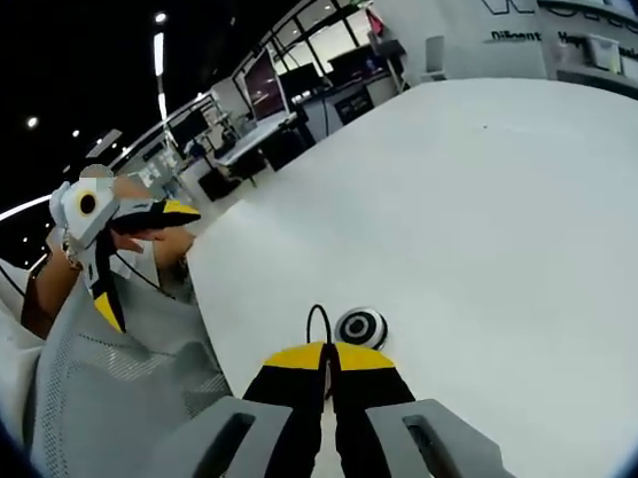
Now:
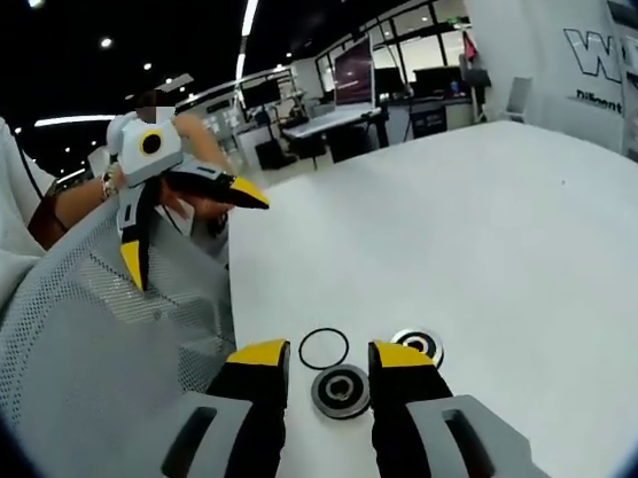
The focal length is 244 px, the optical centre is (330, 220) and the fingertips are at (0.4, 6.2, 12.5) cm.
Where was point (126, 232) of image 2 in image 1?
[95, 288]
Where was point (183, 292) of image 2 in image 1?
[173, 342]
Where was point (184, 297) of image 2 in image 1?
[176, 347]
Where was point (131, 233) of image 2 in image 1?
[99, 288]
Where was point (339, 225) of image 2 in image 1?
[284, 232]
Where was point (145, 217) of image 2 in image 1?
[105, 269]
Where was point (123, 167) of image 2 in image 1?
[74, 235]
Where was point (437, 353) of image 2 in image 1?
[378, 327]
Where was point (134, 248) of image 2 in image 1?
[104, 299]
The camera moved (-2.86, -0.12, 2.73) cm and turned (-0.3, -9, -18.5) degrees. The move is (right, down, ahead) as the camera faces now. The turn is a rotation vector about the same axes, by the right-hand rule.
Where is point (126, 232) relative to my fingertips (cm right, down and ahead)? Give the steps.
Match in image 1: (95, 288)
Lens distortion: too large to triangulate
Depth by eye ≈ 17.2 cm
Right of the camera ≈ -19.4 cm
Down from the camera ≈ 1.1 cm
Offset = (right, down, depth) − fingertips = (-19.4, 1.1, 17.2) − (0.4, 6.2, 12.5) = (-19.8, -5.1, 4.7) cm
Would closing now pinch that exact spot? no
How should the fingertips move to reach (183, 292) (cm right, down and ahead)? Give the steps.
Match in image 1: (173, 342)
Lens distortion: too large to triangulate
Depth by eye ≈ 22.9 cm
Right of the camera ≈ -16.5 cm
Down from the camera ≈ 8.1 cm
Offset = (right, down, depth) − fingertips = (-16.5, 8.1, 22.9) − (0.4, 6.2, 12.5) = (-16.9, 1.9, 10.4) cm
Would closing now pinch that exact spot? no
